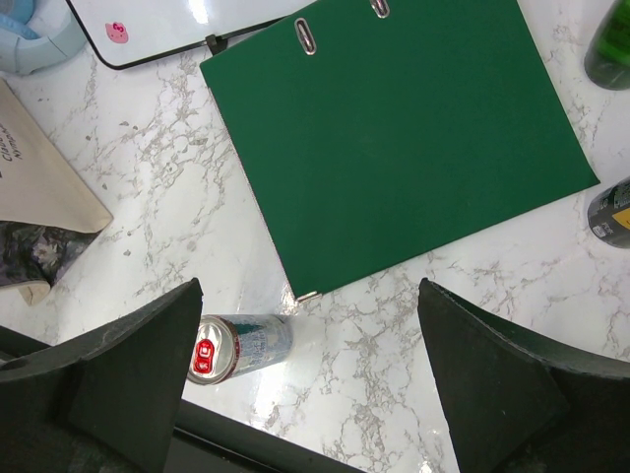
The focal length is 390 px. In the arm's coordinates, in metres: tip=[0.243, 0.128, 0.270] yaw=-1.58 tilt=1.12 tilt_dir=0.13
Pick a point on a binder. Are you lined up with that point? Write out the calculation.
Binder: pixel (399, 127)
Spot straight below the gripper: (381, 315)
Offset right in the picture ≈ 0.031 m
Offset up in the picture ≈ 0.182 m
Picture right, in the arm's axes = (cos(yaw), sin(yaw)) = (cos(-1.58), sin(-1.58)) = (-0.009, -1.000)
Picture up, in the arm's axes = (-sin(yaw), cos(yaw)) = (1.000, -0.009)
Move = offset right · picture right + offset up · picture up = 0.031 · (-0.009, -1.000) + 0.182 · (1.000, -0.009) = (0.182, -0.033) m
Goal = tip + move = (0.243, 0.128) + (0.182, -0.033) = (0.425, 0.095) m
Distance to move = √(0.182² + (-0.033)²) = 0.185 m
Lined up (within 0.02 m)? 0.185 ≥ 0.02, so no
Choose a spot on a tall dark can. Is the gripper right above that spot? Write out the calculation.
Tall dark can: pixel (608, 209)
Spot straight below the gripper: (381, 315)
Offset right in the picture ≈ 0.195 m
Offset up in the picture ≈ 0.080 m
Picture right, in the arm's axes = (cos(yaw), sin(yaw)) = (cos(-1.58), sin(-1.58)) = (-0.009, -1.000)
Picture up, in the arm's axes = (-sin(yaw), cos(yaw)) = (1.000, -0.009)
Move = offset right · picture right + offset up · picture up = 0.195 · (-0.009, -1.000) + 0.080 · (1.000, -0.009) = (0.078, -0.196) m
Goal = tip + move = (0.243, 0.128) + (0.078, -0.196) = (0.321, -0.068) m
Distance to move = √(0.078² + (-0.196)²) = 0.211 m
Lined up (within 0.02 m)? 0.211 ≥ 0.02, so no
